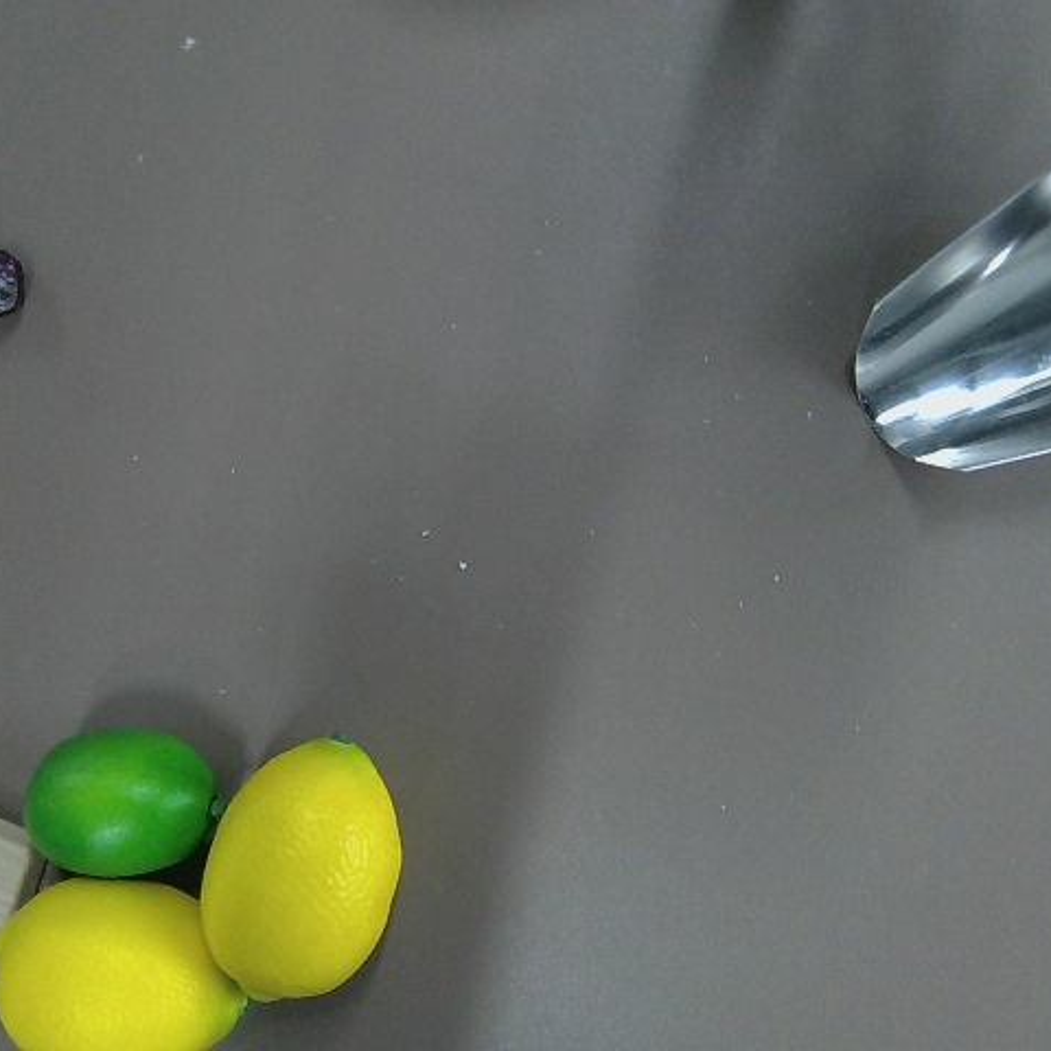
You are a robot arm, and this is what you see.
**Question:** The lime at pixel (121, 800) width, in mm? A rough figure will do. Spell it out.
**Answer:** Sixty-five millimetres

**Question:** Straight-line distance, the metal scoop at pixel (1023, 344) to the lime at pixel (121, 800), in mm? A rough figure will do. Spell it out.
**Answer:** Three hundred fifty-seven millimetres

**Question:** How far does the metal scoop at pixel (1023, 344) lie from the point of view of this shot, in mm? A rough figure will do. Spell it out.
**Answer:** Three hundred fifty-eight millimetres

